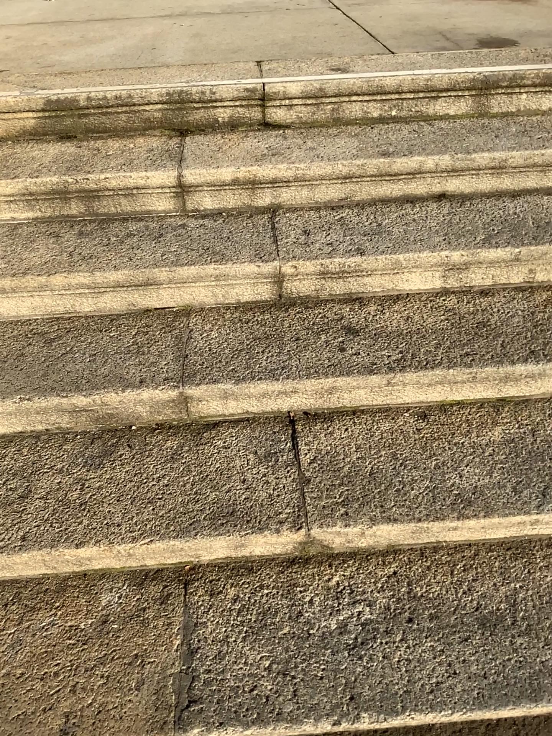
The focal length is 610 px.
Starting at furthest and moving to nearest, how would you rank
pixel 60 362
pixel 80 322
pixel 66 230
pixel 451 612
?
pixel 66 230
pixel 80 322
pixel 60 362
pixel 451 612

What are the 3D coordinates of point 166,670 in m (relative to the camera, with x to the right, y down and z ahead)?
(-0.20, 0.57, 1.13)

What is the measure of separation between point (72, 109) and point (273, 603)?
156 cm

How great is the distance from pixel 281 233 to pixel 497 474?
847mm

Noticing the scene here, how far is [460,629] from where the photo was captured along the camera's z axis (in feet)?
3.88

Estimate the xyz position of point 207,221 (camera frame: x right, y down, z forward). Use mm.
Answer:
(-197, -402, 1767)

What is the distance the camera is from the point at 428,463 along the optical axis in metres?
1.36

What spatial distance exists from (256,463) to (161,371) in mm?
310

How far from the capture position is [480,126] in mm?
1936

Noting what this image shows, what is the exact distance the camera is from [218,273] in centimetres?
158

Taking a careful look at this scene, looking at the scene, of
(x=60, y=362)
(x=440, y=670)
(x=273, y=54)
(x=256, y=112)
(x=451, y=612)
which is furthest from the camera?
(x=273, y=54)

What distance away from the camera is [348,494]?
4.25 ft

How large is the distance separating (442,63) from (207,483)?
1568 mm

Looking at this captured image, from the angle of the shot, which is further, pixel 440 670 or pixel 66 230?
pixel 66 230

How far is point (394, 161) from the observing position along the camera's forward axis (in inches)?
69.2

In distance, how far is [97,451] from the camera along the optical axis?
1.43m

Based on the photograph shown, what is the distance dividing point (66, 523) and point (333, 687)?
0.61 m

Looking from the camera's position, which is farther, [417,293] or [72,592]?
[417,293]

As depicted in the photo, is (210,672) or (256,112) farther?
(256,112)

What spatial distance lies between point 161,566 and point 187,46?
2.02 meters

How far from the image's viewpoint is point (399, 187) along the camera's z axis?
5.72 ft

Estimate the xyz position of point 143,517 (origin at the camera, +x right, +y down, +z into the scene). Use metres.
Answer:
(-0.27, 0.32, 1.25)

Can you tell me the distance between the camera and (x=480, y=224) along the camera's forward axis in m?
1.70
